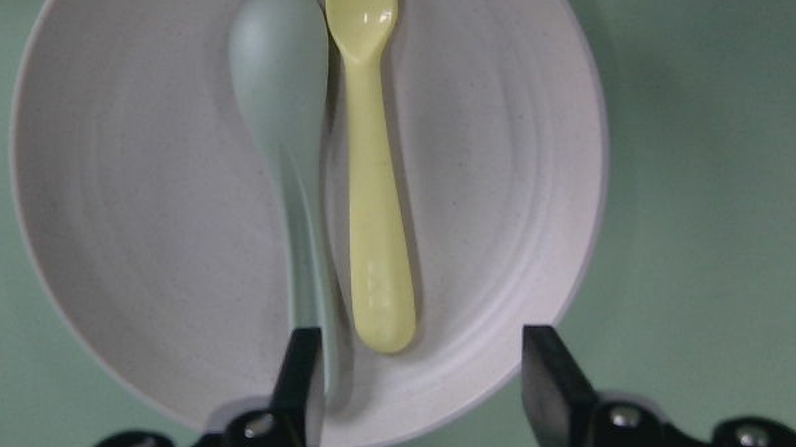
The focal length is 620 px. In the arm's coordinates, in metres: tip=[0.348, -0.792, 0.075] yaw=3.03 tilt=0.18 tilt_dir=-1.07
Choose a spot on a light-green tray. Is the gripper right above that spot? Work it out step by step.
Light-green tray: pixel (694, 15)
Going straight down, the gripper lands at: (429, 301)
Error right in the picture ≈ 0.096 m
Error up in the picture ≈ 0.099 m
Picture right, in the arm's axes = (cos(yaw), sin(yaw)) = (cos(3.03), sin(3.03)) = (-0.994, 0.111)
Picture up, in the arm's axes = (-sin(yaw), cos(yaw)) = (-0.111, -0.994)
Move = error right × picture right + error up × picture up = 0.096 × (-0.994, 0.111) + 0.099 × (-0.111, -0.994) = (-0.106, -0.088) m
New position = tip + move = (0.348, -0.792) + (-0.106, -0.088) = (0.242, -0.880) m
Length of the move = √((-0.106)² + (-0.088)²) = 0.138 m
Lined up (within 0.02 m)? 0.138 ≥ 0.02, so no
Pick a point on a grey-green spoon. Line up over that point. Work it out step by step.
Grey-green spoon: pixel (282, 102)
Going straight down, the gripper lands at: (429, 301)
Error right in the picture ≈ -0.047 m
Error up in the picture ≈ 0.072 m
Picture right, in the arm's axes = (cos(yaw), sin(yaw)) = (cos(3.03), sin(3.03)) = (-0.994, 0.111)
Picture up, in the arm's axes = (-sin(yaw), cos(yaw)) = (-0.111, -0.994)
Move = error right × picture right + error up × picture up = -0.047 × (-0.994, 0.111) + 0.072 × (-0.111, -0.994) = (0.039, -0.077) m
New position = tip + move = (0.348, -0.792) + (0.039, -0.077) = (0.387, -0.869) m
Length of the move = √(0.039² + (-0.077)²) = 0.086 m
Lined up before moving (within 0.02 m)? 0.086 ≥ 0.02, so no
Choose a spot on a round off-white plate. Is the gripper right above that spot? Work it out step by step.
Round off-white plate: pixel (117, 216)
Going straight down, the gripper lands at: (429, 301)
Error right in the picture ≈ -0.115 m
Error up in the picture ≈ 0.033 m
Picture right, in the arm's axes = (cos(yaw), sin(yaw)) = (cos(3.03), sin(3.03)) = (-0.994, 0.111)
Picture up, in the arm's axes = (-sin(yaw), cos(yaw)) = (-0.111, -0.994)
Move = error right × picture right + error up × picture up = -0.115 × (-0.994, 0.111) + 0.033 × (-0.111, -0.994) = (0.111, -0.046) m
New position = tip + move = (0.348, -0.792) + (0.111, -0.046) = (0.459, -0.838) m
Length of the move = √(0.111² + (-0.046)²) = 0.120 m
Lined up (within 0.02 m)? 0.120 ≥ 0.02, so no
